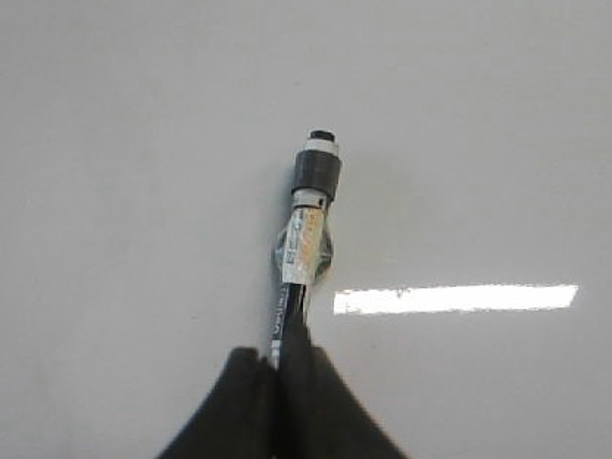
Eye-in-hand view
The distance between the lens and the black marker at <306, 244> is 14.4in.
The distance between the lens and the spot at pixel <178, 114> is 15.4in.
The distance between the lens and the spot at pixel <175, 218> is 15.0in.
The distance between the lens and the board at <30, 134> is 15.3in.
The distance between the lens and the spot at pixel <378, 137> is 15.4in.
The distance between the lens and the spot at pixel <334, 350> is 14.6in.
